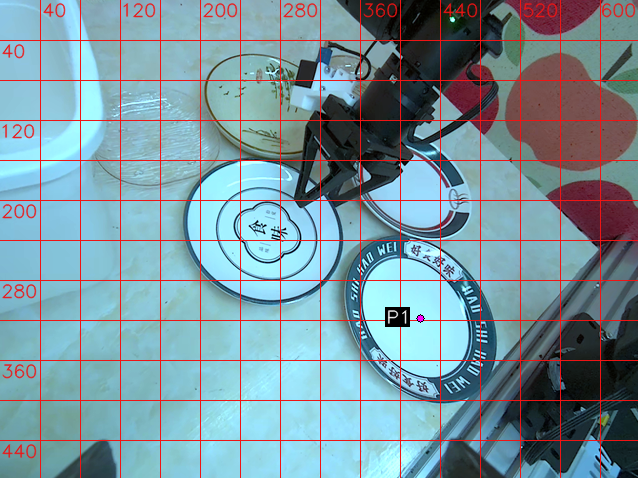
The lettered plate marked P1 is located 0.333 m from the end effector's fingertips.
